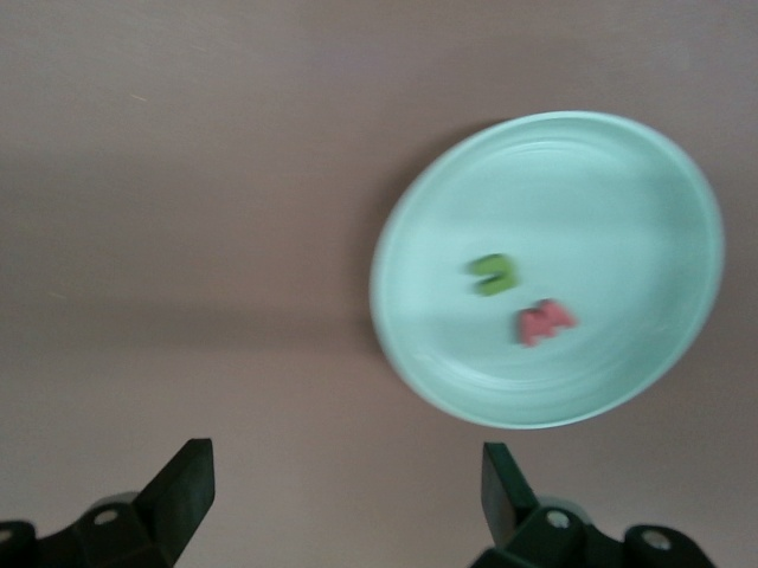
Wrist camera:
Determine whether the green plate is narrower than 10 centimetres.
=> No.
Work out how far the green plate is from the camera's viewpoint. Spell it out.
=> Twenty-five centimetres.
